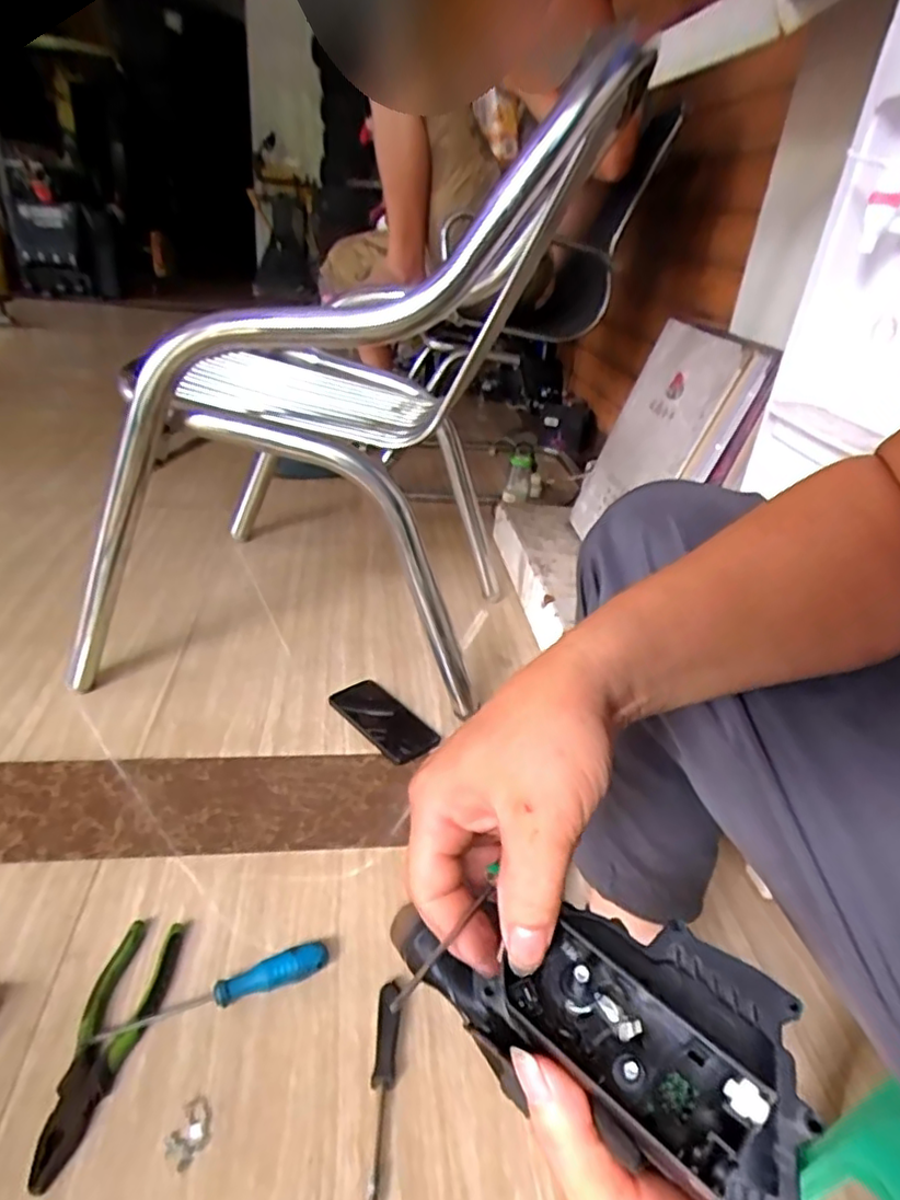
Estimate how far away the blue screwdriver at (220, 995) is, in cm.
58.3
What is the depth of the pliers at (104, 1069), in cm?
54.7
